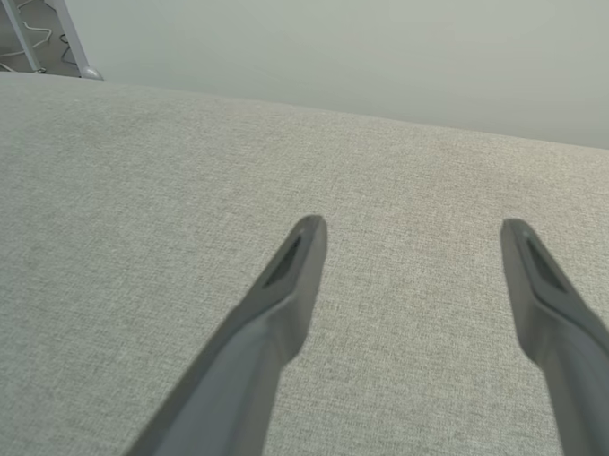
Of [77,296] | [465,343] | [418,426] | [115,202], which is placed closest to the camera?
[418,426]

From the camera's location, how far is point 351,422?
0.219 meters

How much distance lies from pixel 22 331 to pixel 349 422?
0.188 metres

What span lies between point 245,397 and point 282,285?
2.3 centimetres

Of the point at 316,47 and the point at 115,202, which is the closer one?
the point at 115,202

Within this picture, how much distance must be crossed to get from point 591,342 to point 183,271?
0.849 feet

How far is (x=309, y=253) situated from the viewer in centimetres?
9.9

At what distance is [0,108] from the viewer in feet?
1.602

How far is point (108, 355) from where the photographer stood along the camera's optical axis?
0.262 m

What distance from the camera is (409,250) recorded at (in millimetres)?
292

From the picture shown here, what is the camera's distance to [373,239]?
303 mm

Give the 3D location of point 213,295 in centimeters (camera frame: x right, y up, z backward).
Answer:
(-5.2, -3.9, -28.1)

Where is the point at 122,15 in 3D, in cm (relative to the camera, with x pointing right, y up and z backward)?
(-29.4, 34.8, -75.7)

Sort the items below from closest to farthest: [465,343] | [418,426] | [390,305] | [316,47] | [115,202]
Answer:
1. [418,426]
2. [465,343]
3. [390,305]
4. [115,202]
5. [316,47]

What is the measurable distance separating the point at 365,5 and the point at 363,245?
417 mm

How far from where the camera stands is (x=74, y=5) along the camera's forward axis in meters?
0.785

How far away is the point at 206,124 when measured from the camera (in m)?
0.444

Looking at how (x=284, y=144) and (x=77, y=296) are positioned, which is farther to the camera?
(x=284, y=144)

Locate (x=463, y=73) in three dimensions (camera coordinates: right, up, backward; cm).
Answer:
(21.9, 21.7, -57.4)

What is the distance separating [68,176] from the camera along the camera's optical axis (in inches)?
15.11

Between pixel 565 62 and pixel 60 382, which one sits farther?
pixel 565 62

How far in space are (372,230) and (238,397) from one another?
9.70 inches

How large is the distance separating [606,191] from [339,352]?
0.268 metres
